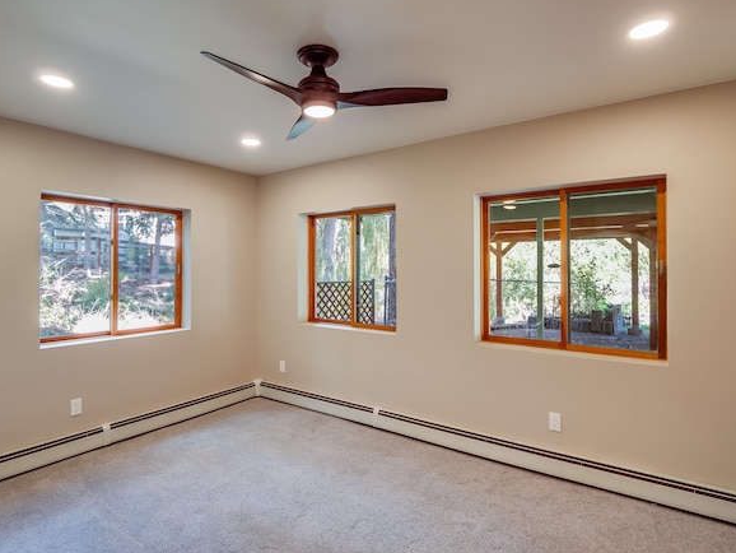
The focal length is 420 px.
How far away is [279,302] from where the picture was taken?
448 cm

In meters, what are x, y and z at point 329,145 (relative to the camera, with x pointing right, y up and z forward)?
(-0.33, 1.12, 3.53)

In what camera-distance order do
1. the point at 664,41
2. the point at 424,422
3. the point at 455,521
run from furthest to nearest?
the point at 424,422 > the point at 455,521 > the point at 664,41

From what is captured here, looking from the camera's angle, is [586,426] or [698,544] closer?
[698,544]

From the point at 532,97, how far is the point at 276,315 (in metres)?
3.17

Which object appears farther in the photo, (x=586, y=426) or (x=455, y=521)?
(x=586, y=426)

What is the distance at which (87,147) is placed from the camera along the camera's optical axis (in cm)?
322

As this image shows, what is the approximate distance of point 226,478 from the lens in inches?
109

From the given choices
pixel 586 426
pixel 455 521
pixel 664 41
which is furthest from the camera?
pixel 586 426

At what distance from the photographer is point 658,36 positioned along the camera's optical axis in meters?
1.90

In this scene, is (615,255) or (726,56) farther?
(615,255)

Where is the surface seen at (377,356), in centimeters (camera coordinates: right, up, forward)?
(8, -71, 376)

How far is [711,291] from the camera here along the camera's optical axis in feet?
7.89

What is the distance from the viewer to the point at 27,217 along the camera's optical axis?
9.58 feet

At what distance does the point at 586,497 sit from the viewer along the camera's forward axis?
2586 mm

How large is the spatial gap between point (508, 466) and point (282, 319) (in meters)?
2.57

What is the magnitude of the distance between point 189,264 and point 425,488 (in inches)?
114

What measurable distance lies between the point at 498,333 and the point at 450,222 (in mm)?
952

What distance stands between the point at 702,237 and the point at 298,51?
2458 millimetres

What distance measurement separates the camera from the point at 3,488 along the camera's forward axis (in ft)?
8.67

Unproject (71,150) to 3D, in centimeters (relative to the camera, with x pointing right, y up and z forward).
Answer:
(-226, 96, 314)

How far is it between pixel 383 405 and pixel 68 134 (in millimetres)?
3332

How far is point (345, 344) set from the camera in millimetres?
3977
